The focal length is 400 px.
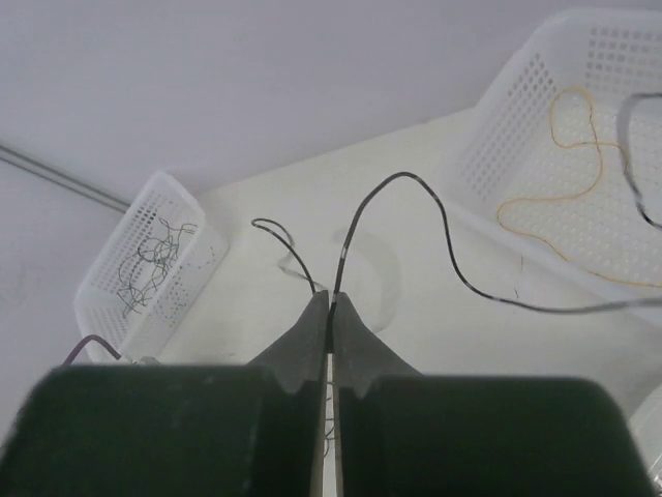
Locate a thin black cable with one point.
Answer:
[425,186]

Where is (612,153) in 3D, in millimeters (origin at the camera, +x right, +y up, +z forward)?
(344, 111, 489)

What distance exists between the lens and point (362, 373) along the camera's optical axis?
72 millimetres

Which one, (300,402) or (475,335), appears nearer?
(300,402)

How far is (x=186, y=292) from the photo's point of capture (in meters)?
0.765

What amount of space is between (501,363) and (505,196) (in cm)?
21.7

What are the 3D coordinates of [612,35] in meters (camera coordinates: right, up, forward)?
(0.319, 0.236, 0.456)

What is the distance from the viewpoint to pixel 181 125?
2.302ft

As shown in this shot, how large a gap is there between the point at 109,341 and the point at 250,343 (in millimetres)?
330

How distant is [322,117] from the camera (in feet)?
2.178

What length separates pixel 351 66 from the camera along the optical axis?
21.89 inches

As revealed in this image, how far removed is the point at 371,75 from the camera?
0.569 metres

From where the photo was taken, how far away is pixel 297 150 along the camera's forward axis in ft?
2.482

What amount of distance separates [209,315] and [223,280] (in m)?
0.072

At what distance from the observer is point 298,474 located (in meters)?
0.060

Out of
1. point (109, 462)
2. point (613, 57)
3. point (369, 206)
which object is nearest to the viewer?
point (109, 462)

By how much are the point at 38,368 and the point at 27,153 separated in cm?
43.5

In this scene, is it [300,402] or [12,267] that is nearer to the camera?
[300,402]
